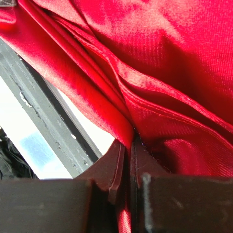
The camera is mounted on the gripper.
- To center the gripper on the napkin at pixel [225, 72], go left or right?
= right
